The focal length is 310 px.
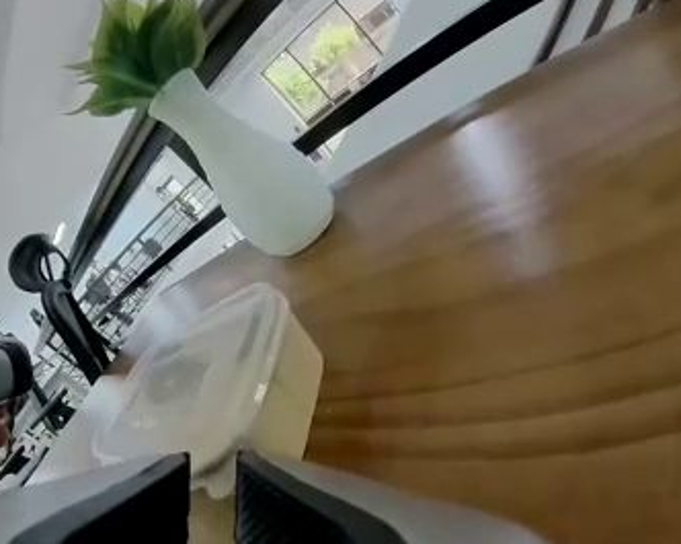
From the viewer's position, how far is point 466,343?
0.495ft

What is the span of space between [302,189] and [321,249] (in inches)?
2.32

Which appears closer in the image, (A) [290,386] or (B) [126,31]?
(A) [290,386]

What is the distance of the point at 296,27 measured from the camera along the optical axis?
583.2cm

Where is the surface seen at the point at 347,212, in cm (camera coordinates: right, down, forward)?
(0.8, -6.1, 33.1)

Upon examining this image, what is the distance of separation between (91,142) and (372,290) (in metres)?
6.261

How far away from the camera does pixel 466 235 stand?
20.4cm

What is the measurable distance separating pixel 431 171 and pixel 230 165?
0.180m

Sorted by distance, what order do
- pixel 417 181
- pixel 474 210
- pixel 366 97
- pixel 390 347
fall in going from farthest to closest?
pixel 366 97
pixel 417 181
pixel 474 210
pixel 390 347

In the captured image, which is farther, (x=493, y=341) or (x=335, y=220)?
(x=335, y=220)

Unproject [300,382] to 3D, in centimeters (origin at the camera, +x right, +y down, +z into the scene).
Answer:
(-1.9, 6.0, 16.3)

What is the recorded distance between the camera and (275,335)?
0.524ft

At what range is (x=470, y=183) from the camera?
23.8 cm

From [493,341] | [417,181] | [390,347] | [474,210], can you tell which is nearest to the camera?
[493,341]

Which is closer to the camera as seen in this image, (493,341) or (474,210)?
(493,341)

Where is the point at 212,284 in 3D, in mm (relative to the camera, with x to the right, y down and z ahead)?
(-201, 18, 467)

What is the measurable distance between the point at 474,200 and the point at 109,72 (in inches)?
12.28

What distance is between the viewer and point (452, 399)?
0.134 metres

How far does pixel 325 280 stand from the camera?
26.2 centimetres

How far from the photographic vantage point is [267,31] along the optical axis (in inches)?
222.26

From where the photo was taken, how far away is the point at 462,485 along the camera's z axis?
0.345ft

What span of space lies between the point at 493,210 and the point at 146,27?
30.8 centimetres

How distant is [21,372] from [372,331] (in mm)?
181
